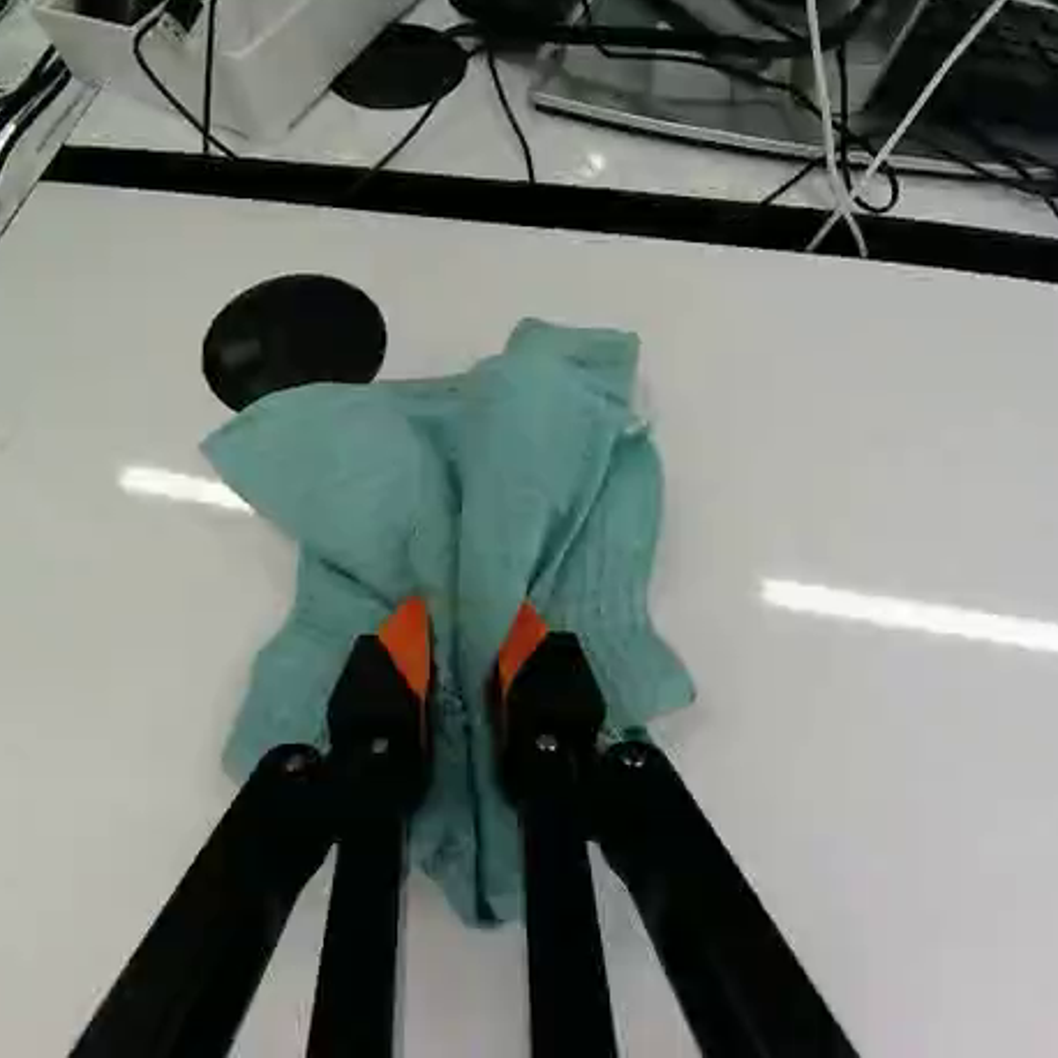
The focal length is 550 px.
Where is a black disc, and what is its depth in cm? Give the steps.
Location: (289, 338)
Edge pixels: (201, 356), (381, 316)
Size in pixels = √((381 − 201)² + (356 − 316)²) = 184 px
Real size ≈ 8.9 cm
Distance from the camera = focal length × real size / size in pixels = 550 × 8.9 / 184 = 26.6 cm
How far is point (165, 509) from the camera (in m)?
0.234
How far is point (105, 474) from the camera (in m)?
0.241
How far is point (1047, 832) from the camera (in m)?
0.179
